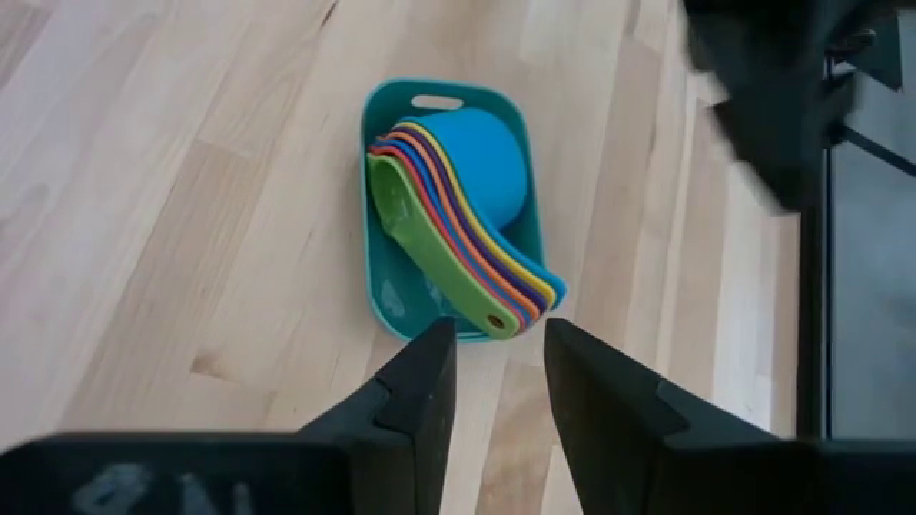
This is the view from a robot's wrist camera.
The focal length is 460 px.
Please estimate how far the measuring cups at pixel 458,202 lies ahead of the gripper tips along its pointing axis. (in cm) Digits only. 14.0
In this picture, the measuring cups at pixel 458,202 is left of the gripper or right? left
